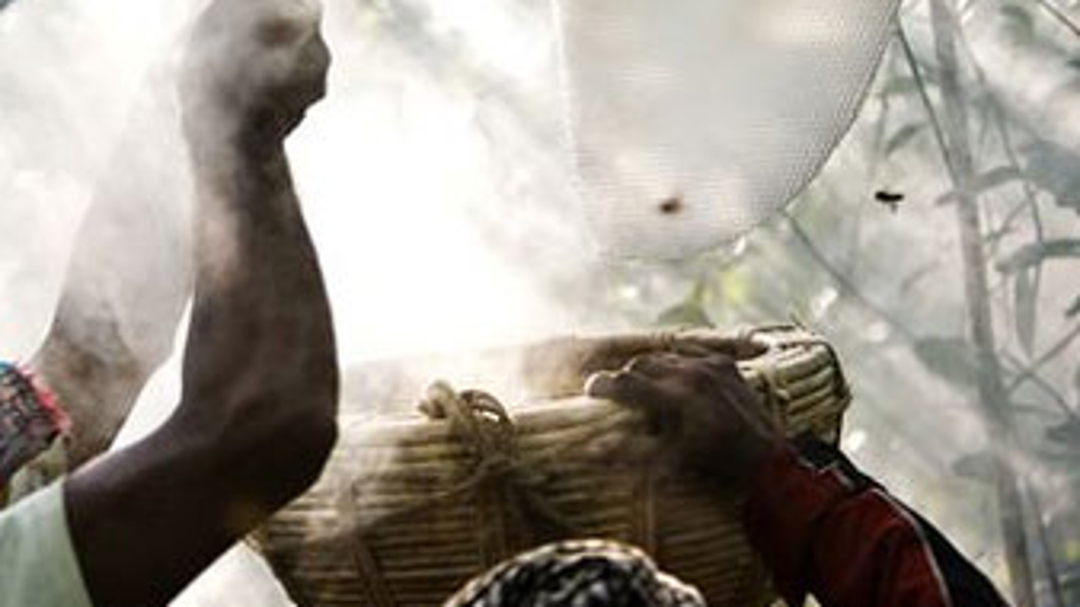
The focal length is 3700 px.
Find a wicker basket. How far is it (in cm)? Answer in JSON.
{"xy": [519, 480], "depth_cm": 232.7}
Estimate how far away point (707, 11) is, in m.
2.393
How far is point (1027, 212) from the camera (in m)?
3.534
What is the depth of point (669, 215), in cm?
244.1
